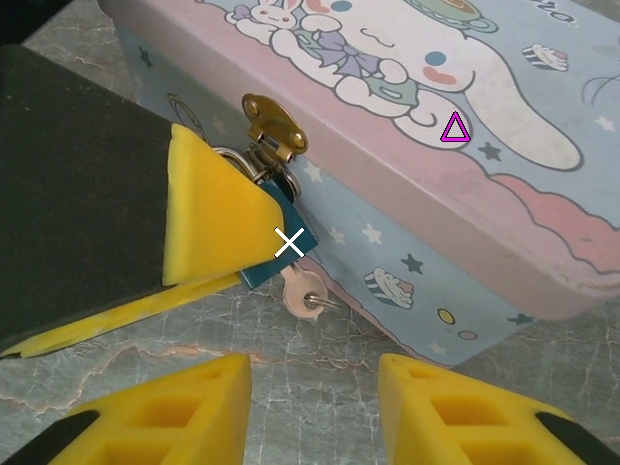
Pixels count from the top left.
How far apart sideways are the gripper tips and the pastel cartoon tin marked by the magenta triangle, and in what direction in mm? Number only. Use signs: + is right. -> +34
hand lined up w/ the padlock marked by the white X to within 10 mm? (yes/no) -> no
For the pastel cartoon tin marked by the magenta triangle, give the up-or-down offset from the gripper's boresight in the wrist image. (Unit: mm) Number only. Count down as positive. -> -55
